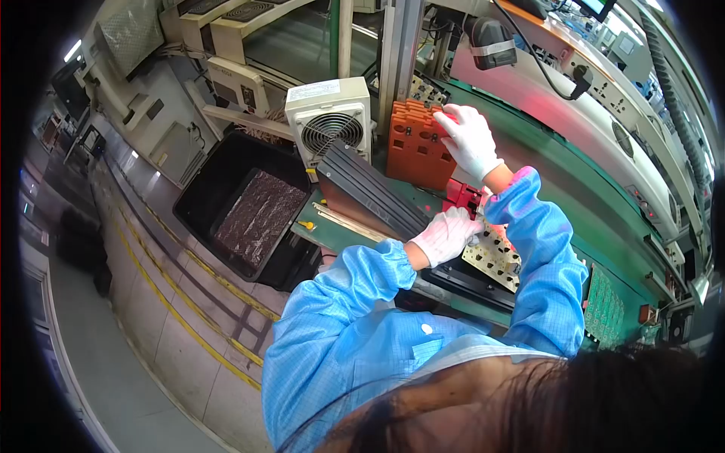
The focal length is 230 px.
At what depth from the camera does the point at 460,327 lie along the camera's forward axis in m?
0.320

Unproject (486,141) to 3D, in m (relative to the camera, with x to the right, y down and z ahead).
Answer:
(0.190, -0.133, 0.346)

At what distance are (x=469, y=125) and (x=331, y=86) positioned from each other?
257 mm

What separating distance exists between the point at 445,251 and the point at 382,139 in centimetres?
34.7

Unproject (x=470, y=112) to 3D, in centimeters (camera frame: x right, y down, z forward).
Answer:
(16.1, -18.0, 33.6)

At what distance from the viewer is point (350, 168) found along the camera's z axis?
16.70 inches

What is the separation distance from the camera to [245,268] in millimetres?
916

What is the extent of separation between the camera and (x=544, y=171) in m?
0.642

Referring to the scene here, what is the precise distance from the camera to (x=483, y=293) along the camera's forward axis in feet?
1.439

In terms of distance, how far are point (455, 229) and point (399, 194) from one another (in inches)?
6.69

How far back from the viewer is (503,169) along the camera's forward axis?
13.41 inches

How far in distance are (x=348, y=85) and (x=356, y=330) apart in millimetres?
410

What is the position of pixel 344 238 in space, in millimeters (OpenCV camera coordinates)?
(-68, 43, 534)

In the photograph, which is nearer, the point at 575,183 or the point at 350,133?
the point at 350,133

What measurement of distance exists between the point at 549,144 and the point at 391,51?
753 mm

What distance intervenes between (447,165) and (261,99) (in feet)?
2.013

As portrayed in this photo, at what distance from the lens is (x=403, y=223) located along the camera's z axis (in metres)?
0.475

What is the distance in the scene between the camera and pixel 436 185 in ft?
1.808

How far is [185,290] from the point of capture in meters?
1.219
